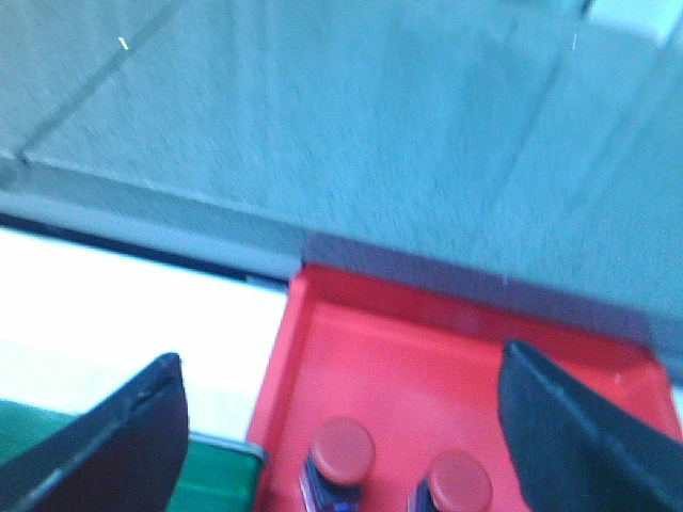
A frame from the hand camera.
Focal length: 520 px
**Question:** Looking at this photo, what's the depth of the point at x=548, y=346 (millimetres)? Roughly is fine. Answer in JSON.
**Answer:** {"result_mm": 464}

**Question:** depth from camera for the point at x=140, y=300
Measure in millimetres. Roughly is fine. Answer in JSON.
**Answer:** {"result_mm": 445}

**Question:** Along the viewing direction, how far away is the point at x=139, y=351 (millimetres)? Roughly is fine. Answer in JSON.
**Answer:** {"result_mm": 414}

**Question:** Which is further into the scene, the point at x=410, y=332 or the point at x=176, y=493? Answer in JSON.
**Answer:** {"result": "point at x=410, y=332"}

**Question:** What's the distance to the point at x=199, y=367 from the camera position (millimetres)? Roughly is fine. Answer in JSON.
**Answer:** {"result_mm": 414}

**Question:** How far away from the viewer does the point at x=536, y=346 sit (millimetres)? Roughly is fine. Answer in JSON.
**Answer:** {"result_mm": 466}

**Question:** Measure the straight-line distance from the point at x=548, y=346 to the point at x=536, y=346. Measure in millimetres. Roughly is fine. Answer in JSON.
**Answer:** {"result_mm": 10}

